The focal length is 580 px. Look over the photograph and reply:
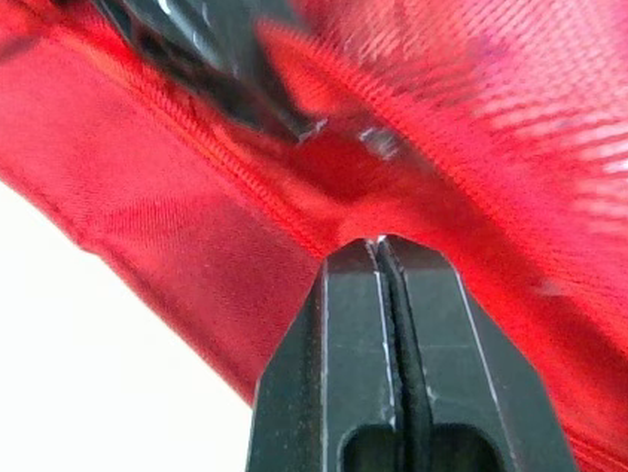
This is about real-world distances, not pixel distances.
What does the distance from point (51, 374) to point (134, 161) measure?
0.166ft

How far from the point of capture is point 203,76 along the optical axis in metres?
0.115

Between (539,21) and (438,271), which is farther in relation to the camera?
(539,21)

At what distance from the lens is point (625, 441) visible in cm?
9.4

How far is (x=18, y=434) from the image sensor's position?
0.116 metres

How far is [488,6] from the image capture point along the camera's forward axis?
0.375ft

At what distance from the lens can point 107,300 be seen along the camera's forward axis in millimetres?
128

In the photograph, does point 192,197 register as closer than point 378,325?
No

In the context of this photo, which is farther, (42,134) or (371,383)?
(42,134)

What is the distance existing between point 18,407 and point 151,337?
30 millimetres

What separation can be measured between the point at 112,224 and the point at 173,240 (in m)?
0.016

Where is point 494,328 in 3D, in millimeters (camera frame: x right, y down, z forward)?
(21, 11, 68)

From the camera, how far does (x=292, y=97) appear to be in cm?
10.9

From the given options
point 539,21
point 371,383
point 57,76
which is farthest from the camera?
point 57,76

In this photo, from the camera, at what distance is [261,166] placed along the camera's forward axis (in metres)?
0.129

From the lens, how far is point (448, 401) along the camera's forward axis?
2.32 inches

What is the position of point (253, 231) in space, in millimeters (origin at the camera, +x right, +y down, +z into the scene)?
(-13, -1, 128)

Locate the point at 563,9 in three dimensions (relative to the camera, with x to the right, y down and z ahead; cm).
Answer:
(5.1, -4.7, 11.9)

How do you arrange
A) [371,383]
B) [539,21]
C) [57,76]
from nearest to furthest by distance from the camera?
[371,383] → [539,21] → [57,76]

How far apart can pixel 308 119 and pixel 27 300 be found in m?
0.075

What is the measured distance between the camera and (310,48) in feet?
0.343

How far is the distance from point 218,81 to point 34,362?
0.071 meters

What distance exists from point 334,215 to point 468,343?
61 mm
